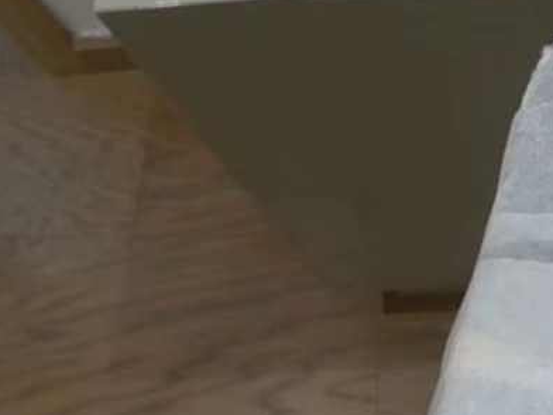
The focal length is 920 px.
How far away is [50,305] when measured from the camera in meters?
1.170

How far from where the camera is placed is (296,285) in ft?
3.554

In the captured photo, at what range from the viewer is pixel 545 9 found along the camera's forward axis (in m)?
0.470

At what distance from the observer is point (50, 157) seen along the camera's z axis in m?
1.257

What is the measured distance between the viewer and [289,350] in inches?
41.58

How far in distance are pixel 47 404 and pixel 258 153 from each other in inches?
22.40

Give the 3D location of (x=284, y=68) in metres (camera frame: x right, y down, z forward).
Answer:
(0.006, -0.082, 0.554)

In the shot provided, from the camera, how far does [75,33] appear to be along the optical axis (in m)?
1.243

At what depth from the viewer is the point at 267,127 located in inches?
24.65

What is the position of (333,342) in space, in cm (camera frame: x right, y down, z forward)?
(6.7, 14.8, 104.3)

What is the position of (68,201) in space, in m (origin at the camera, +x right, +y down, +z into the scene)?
(-0.241, -0.011, 1.223)

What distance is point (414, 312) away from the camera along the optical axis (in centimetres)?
102.5

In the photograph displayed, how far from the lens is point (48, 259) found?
119.7 centimetres

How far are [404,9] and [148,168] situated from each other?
0.756 meters
